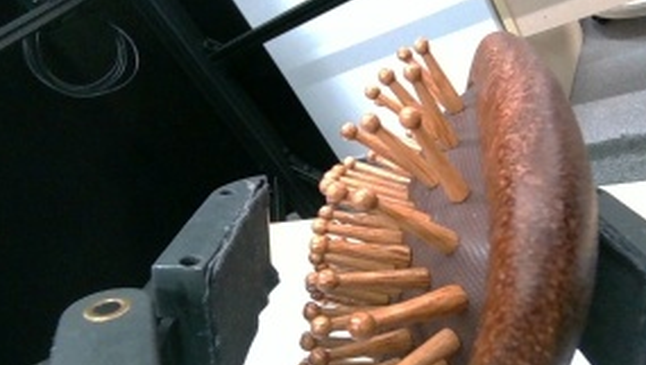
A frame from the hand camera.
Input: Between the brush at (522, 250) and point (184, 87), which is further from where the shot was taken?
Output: point (184, 87)
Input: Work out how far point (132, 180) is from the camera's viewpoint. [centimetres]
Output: approx. 139 cm
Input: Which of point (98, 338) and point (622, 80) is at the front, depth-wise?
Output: point (98, 338)
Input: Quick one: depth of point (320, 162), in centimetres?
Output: approx. 155 cm
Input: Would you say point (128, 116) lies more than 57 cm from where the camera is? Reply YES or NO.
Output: YES
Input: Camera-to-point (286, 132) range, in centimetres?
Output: approx. 152 cm
